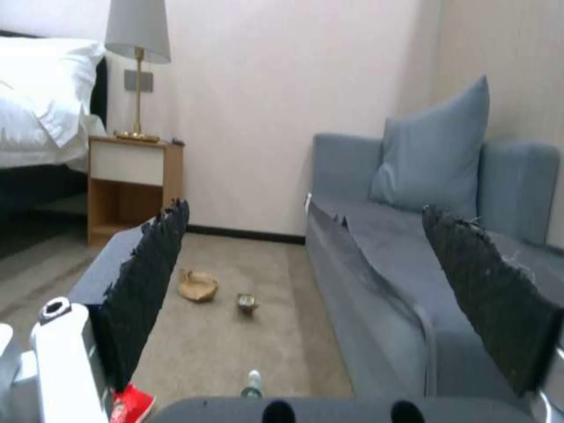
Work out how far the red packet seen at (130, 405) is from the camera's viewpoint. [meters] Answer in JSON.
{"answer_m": 0.624}
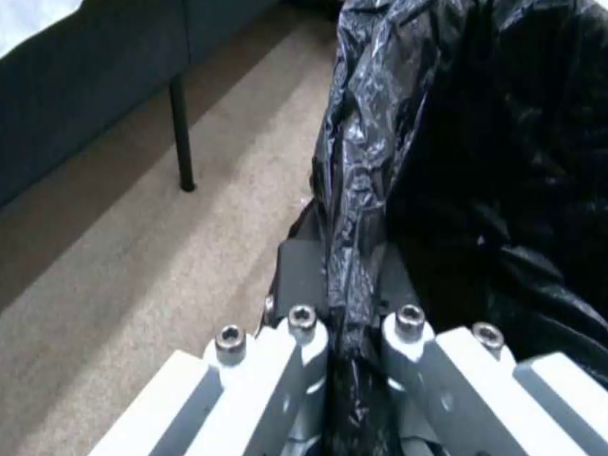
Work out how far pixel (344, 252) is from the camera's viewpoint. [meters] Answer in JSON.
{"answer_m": 0.104}
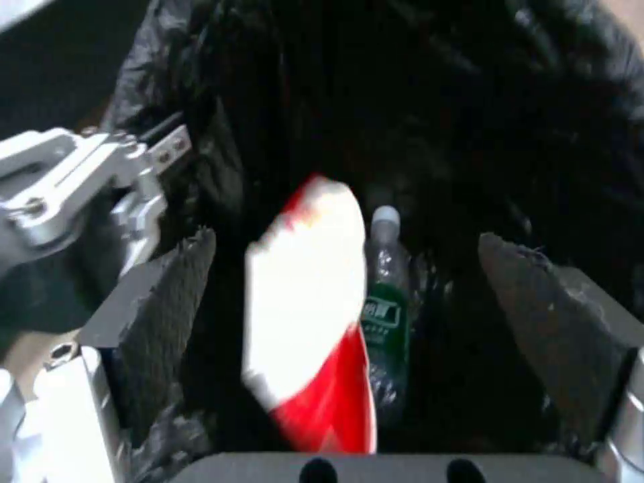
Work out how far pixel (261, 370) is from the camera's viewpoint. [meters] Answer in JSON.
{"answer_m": 0.214}
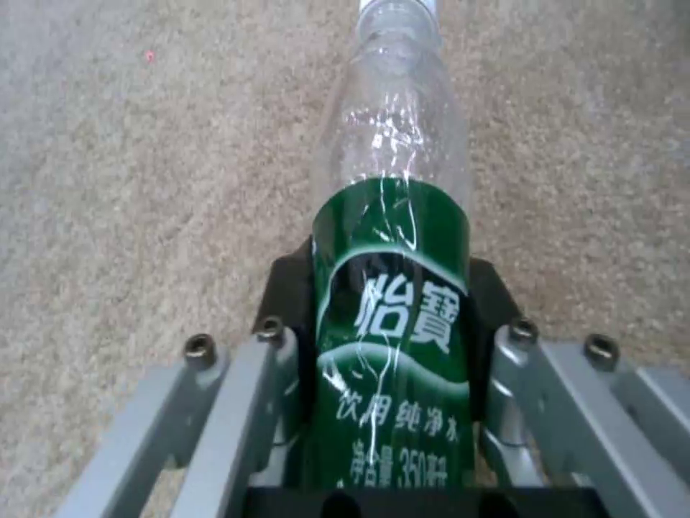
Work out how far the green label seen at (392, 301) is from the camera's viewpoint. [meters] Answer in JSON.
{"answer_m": 0.090}
